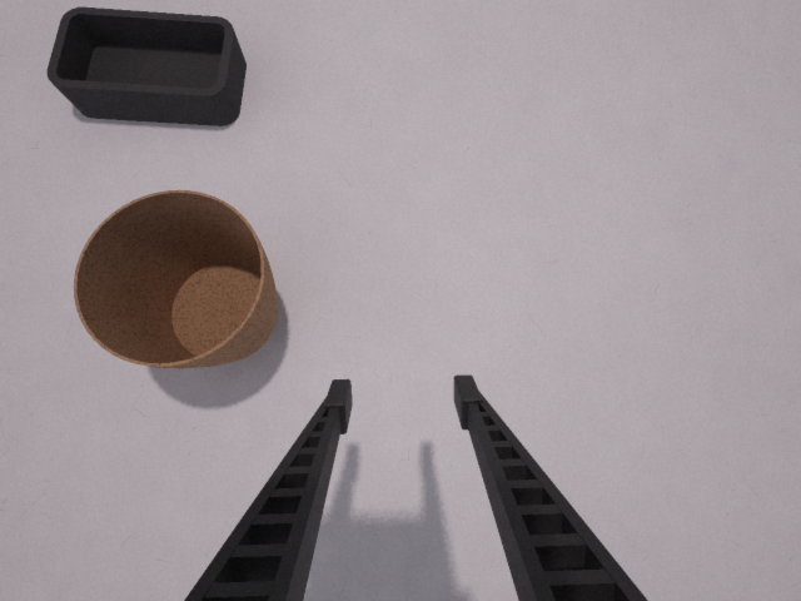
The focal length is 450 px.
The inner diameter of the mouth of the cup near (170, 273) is 8.2 centimetres.
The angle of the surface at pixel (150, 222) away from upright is 5°.
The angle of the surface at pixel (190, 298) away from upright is 90°.
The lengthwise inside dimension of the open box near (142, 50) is 10.1 centimetres.
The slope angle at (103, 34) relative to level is 90°.
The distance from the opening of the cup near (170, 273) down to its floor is 7.5 centimetres.
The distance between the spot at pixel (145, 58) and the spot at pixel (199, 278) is 17.3 centimetres.
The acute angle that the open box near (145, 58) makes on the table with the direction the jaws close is 4°.
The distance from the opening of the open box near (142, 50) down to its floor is 2.5 centimetres.
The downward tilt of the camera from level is 75°.
